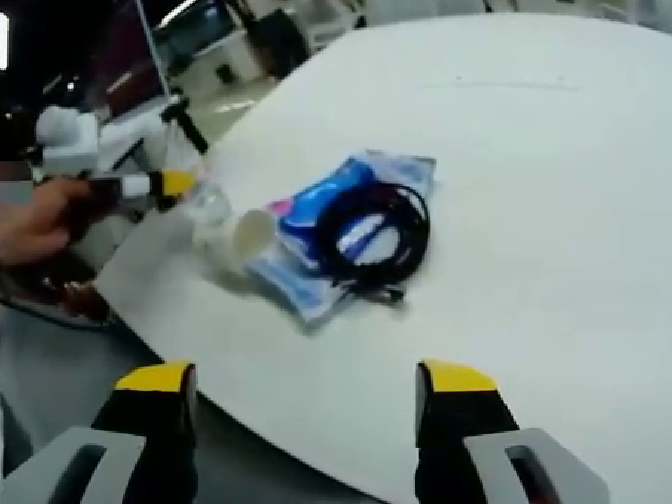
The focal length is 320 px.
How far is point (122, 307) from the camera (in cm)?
40.2
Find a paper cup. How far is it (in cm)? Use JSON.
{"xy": [232, 241], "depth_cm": 30.0}
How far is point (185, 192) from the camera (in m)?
0.35
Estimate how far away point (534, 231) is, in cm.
22.2
